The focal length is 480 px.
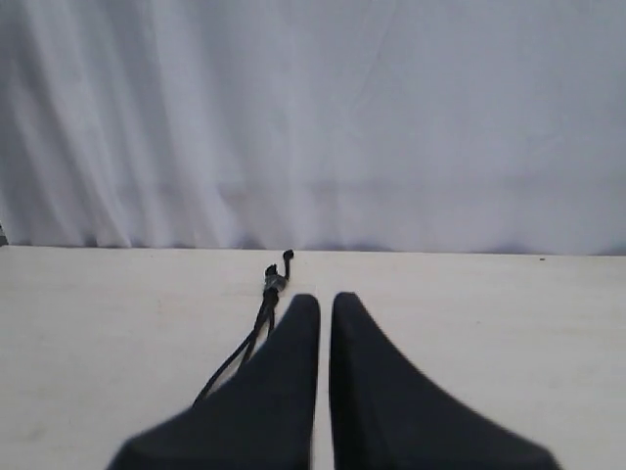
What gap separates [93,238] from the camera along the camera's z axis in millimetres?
908

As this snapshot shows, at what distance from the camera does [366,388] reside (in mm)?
74

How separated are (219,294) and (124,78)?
1.185 ft

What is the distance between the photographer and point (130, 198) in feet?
2.792

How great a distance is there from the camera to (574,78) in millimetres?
614

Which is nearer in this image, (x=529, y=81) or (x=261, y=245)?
(x=529, y=81)

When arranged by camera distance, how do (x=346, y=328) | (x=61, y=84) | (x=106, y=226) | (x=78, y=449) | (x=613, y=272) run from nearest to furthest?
1. (x=346, y=328)
2. (x=78, y=449)
3. (x=613, y=272)
4. (x=61, y=84)
5. (x=106, y=226)

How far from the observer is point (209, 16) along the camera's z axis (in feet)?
2.213

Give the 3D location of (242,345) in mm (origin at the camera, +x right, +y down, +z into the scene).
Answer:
(-87, 161, 600)

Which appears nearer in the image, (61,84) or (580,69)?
(580,69)

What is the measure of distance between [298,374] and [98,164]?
0.840m

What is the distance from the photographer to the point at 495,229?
732 millimetres

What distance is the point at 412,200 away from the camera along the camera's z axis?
29.09 inches

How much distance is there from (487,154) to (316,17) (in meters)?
0.302

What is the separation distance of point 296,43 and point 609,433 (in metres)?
0.572

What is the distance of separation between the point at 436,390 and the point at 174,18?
2.348 ft

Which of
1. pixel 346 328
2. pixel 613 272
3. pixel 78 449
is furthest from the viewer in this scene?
pixel 613 272

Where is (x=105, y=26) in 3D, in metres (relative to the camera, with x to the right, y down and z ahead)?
(-0.303, -0.277, 0.714)

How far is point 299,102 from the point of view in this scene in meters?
0.705

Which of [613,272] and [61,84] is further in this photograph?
[61,84]

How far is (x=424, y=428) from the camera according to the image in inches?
2.43

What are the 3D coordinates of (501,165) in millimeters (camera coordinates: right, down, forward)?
(267, -70, 685)

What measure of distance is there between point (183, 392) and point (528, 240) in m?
0.530
